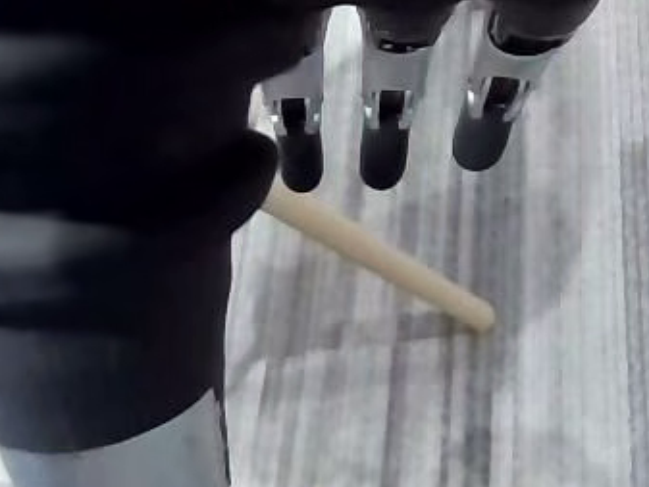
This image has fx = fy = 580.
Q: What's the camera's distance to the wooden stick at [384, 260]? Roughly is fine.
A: Roughly 18 in.
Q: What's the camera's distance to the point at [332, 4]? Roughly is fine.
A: Roughly 3 in.
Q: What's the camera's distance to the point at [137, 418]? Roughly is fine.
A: Roughly 2 in.
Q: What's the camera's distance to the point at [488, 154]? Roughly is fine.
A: Roughly 7 in.
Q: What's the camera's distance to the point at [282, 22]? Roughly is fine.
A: Roughly 2 in.
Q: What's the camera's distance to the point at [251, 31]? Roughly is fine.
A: Roughly 2 in.
